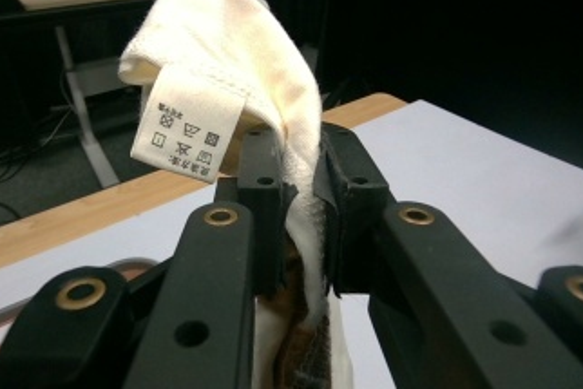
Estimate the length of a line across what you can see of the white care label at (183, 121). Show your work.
Physical size ≈ 2.0 cm
Opposite edges: (145, 107), (229, 139)
Apparent size = √((229 - 145)² + (139 - 107)²) = 90 px
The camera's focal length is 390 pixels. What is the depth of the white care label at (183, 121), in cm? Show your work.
Depth = focal length · physical size / apparent size = 390 · 2.0 / 90 = 8.7 cm
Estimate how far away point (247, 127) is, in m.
0.095
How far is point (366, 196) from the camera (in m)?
0.078
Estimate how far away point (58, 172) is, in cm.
174.5
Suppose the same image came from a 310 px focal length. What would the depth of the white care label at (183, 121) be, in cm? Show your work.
Depth = focal length · physical size / apparent size = 310 · 2.0 / 90 = 6.9 cm
